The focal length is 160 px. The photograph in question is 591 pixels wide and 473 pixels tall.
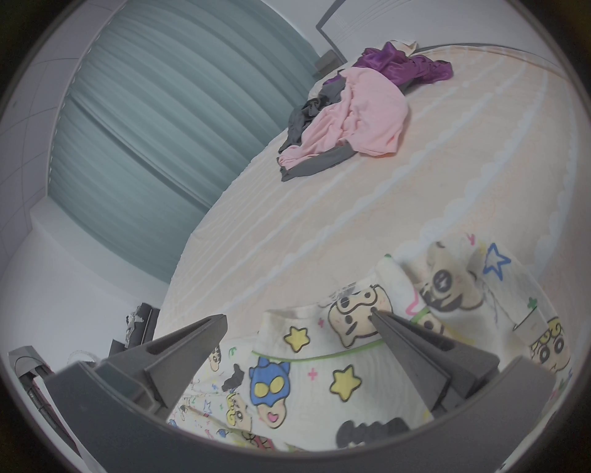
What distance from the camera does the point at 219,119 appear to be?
1068mm

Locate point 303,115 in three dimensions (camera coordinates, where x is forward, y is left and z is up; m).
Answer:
(0.324, -0.022, 0.289)

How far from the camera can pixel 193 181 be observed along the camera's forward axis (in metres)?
1.32

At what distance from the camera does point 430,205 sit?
0.11 meters

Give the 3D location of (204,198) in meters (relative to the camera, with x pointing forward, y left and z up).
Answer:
(1.434, 0.898, 0.373)

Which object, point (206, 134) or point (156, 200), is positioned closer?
point (206, 134)

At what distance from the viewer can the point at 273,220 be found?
28.9 cm

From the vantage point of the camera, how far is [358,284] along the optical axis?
0.364ft

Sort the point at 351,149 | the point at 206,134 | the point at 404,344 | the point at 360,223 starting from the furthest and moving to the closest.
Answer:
the point at 206,134 > the point at 351,149 > the point at 360,223 > the point at 404,344

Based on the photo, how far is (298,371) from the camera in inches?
4.02

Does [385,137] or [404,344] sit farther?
[385,137]

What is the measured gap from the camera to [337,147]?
0.797ft

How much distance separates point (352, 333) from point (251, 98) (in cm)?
156.1

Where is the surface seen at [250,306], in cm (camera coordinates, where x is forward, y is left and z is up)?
(20.0, 6.0, -9.4)

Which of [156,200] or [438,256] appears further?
[156,200]

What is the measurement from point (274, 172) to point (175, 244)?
1819 millimetres

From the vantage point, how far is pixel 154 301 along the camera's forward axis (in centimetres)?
170.5

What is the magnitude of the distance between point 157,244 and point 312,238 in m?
2.19

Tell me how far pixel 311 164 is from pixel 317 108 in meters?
0.17

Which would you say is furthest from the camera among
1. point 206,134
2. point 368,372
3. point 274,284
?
point 206,134

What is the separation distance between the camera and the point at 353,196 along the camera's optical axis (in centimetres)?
18.7

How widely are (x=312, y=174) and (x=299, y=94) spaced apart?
137.5 cm

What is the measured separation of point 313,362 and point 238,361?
0.365 ft
